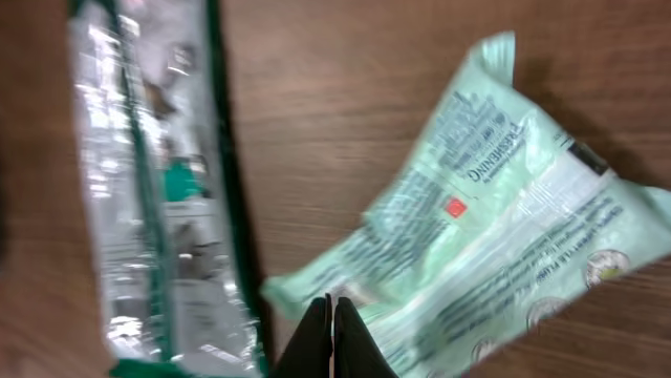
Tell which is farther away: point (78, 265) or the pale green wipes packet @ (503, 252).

point (78, 265)

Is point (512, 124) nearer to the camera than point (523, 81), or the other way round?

point (512, 124)

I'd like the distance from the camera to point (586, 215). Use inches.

3.6 in

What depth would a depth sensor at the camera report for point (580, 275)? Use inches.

3.7 in

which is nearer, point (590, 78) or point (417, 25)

point (590, 78)

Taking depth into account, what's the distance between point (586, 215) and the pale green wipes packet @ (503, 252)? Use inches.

1.0 in

